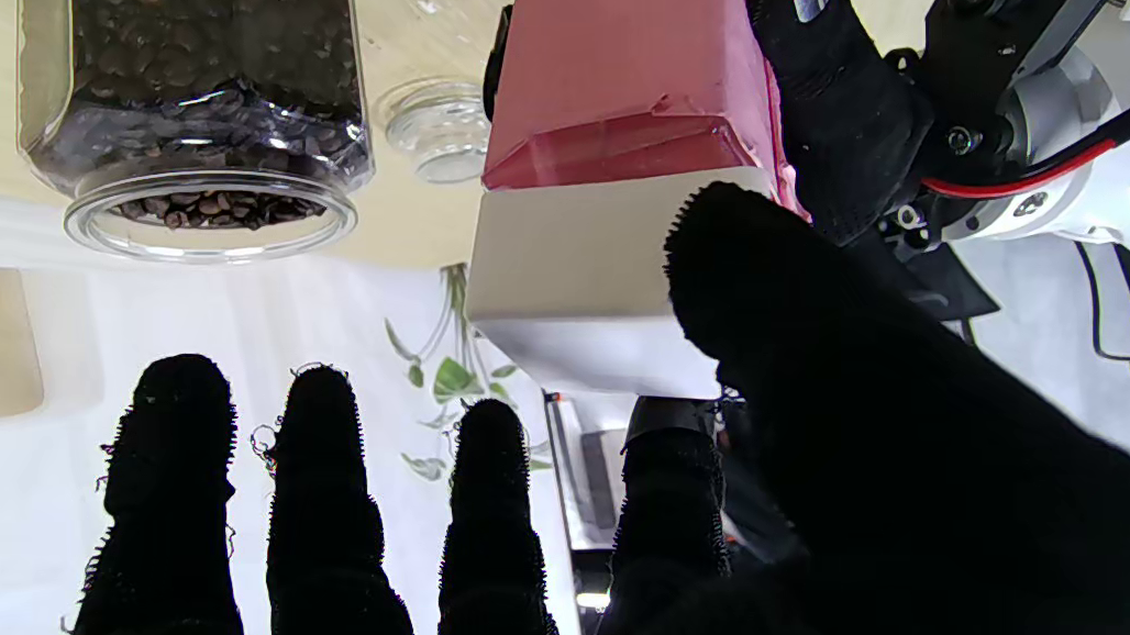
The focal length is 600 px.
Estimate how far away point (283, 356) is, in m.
0.697
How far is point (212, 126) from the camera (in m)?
0.179
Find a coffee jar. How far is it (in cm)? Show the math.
Pixel: (194, 124)
Endpoints: (19, 74), (358, 74)
Size in the image = 358 - 19 = 339 px
Real size ≈ 10.6 cm
Depth = focal length × real size / size in the image = 600 × 10.6 / 339 = 18.8 cm
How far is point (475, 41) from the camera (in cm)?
36.8
